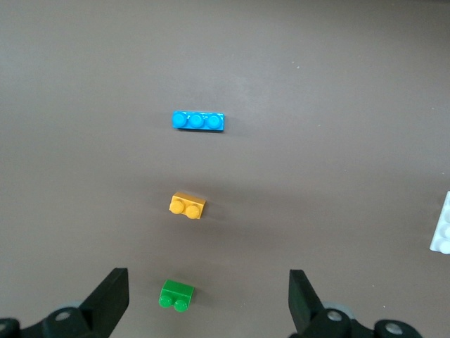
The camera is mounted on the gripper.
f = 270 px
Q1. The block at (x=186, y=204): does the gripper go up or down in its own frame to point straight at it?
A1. down

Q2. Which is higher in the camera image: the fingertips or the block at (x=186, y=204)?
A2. The block at (x=186, y=204).

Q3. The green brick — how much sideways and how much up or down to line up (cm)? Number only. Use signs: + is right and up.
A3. -9.5, -22.1

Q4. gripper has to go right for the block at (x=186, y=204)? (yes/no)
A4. No.

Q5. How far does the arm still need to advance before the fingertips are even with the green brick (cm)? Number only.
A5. 37.3

